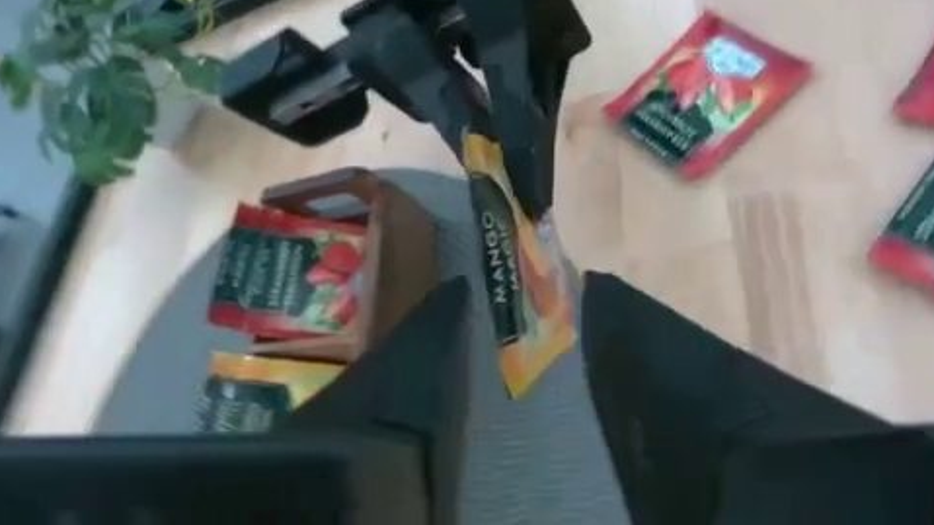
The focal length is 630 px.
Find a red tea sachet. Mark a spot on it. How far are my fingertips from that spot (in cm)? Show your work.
Where the fingertips would meet: at (520, 290), depth ≈ 11.0 cm
Red tea sachet: at (722, 79), depth ≈ 29.7 cm
Ahead = object depth − fingertip depth = 29.7 − 11.0 = 18.7 cm
Right of the fingertips ≈ 11.3 cm
Down from the fingertips ≈ -6.7 cm
Total distance = √(ahead² + right² + down²) = √(18.7² + 11.3² + (-6.7)²) = 22.9 cm
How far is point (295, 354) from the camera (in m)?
0.300
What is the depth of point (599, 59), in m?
0.349
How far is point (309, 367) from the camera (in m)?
0.299
